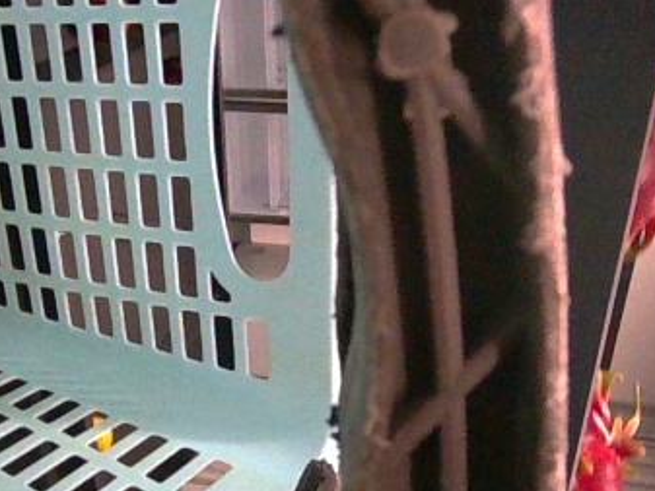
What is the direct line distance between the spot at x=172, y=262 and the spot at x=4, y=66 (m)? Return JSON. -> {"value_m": 0.10}
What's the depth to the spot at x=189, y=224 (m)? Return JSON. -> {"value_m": 0.30}
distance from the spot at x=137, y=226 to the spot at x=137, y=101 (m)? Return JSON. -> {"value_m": 0.05}
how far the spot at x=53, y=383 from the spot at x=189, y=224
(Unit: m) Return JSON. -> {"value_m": 0.10}
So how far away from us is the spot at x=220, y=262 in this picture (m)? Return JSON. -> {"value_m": 0.29}
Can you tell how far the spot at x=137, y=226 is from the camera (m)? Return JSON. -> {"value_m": 0.31}
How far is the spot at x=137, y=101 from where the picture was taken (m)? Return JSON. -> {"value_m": 0.31}
